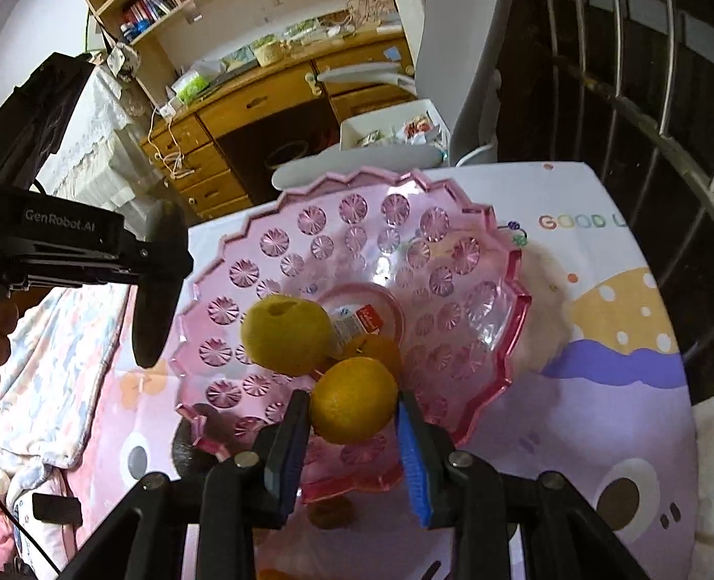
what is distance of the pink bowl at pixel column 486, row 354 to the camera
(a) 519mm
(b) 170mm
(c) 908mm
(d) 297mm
b
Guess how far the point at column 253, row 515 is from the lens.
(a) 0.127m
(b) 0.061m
b
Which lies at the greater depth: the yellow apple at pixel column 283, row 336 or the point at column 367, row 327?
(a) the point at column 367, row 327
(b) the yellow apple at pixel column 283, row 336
a
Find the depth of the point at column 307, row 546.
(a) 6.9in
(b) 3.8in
a
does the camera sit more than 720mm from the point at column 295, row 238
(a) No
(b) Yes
a
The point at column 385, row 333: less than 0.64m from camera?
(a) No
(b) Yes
b
